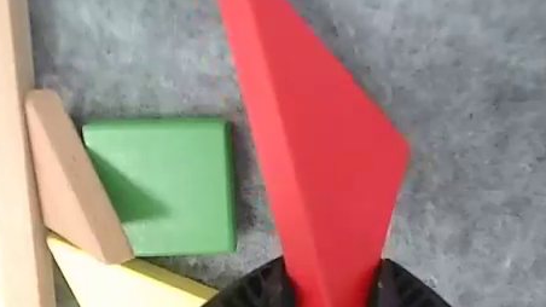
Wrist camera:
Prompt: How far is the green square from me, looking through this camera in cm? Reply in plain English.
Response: From the viewpoint of this photo, the green square is 14.2cm away.

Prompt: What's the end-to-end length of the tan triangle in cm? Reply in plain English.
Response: The maximum extent of the tan triangle is roughly 4.4cm.

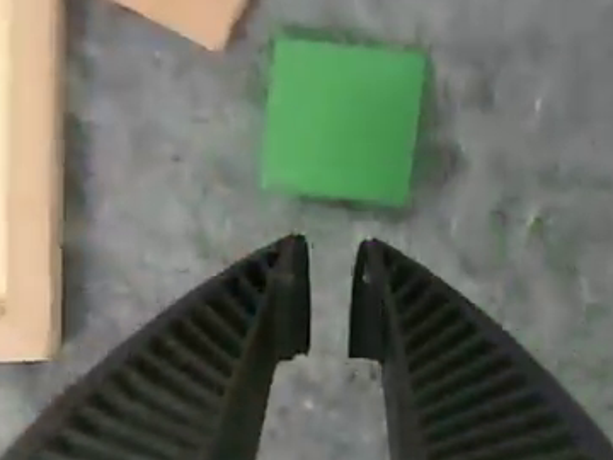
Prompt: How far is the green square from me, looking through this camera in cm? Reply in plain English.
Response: From the viewpoint of this photo, the green square is 18.0cm away.

